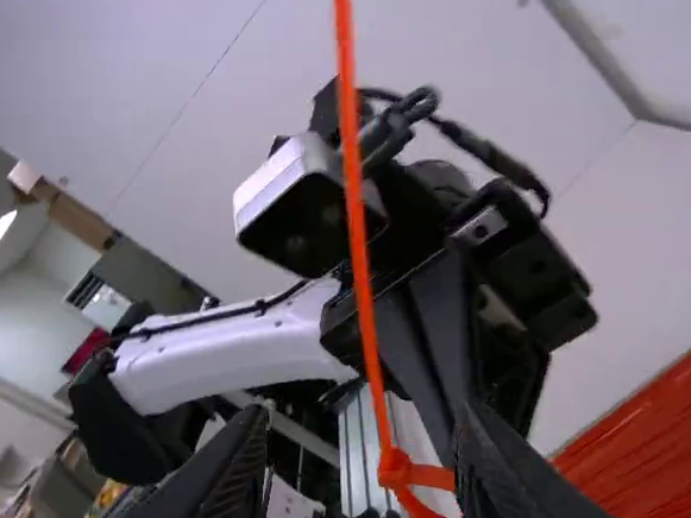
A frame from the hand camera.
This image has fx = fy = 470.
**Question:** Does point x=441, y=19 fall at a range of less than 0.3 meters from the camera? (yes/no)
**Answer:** no

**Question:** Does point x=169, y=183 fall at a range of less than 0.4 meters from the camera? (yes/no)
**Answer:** no

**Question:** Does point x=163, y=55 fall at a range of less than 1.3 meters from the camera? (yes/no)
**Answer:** yes

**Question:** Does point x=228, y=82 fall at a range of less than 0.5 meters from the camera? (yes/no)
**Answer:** no

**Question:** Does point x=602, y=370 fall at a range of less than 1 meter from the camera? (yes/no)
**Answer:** yes

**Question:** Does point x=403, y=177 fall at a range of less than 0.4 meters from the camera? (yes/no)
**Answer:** yes

